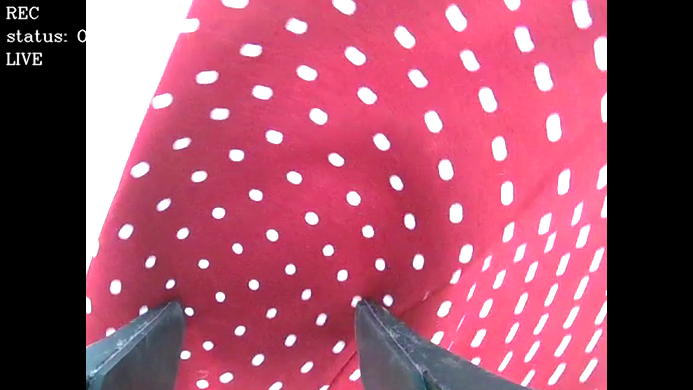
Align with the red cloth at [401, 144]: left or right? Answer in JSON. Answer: {"answer": "right"}
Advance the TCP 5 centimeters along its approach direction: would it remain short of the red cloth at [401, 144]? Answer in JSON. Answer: {"answer": false}
